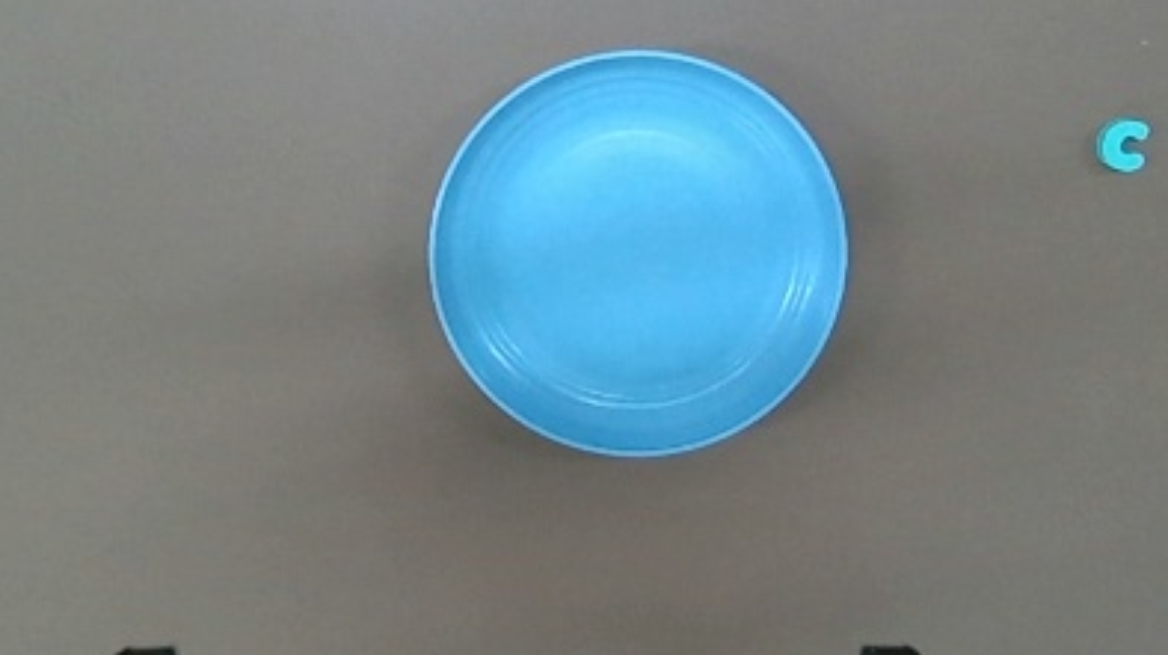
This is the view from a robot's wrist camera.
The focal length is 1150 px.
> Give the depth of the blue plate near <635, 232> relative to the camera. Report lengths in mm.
I'd say 557 millimetres.
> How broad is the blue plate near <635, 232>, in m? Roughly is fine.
Around 0.20 metres, I'd say.
